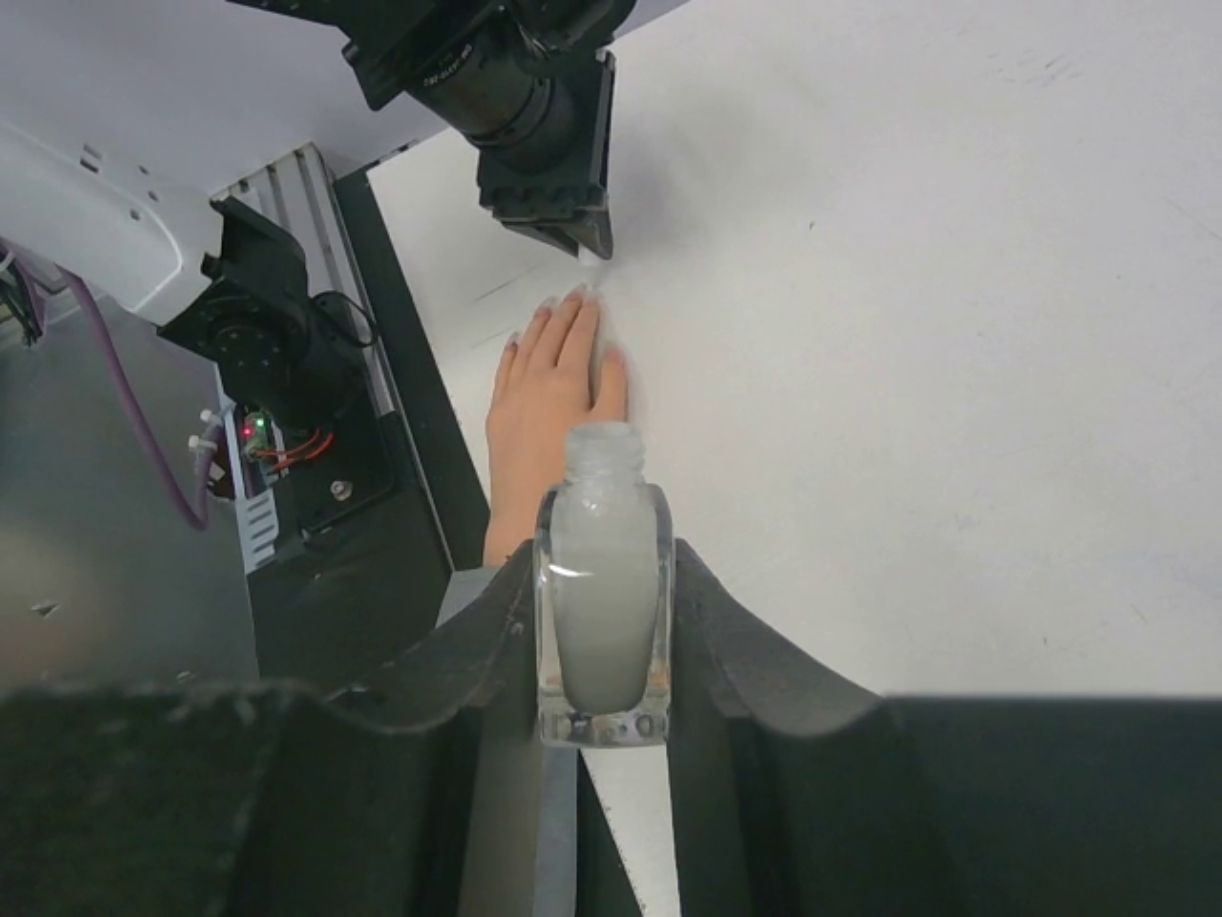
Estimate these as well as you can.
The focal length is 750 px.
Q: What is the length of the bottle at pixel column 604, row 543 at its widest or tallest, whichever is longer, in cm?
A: Best guess, 4.9 cm.
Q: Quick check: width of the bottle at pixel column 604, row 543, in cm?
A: I'd say 2.1 cm.
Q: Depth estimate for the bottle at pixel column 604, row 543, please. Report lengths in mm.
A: The bottle at pixel column 604, row 543 sits about 112 mm away.
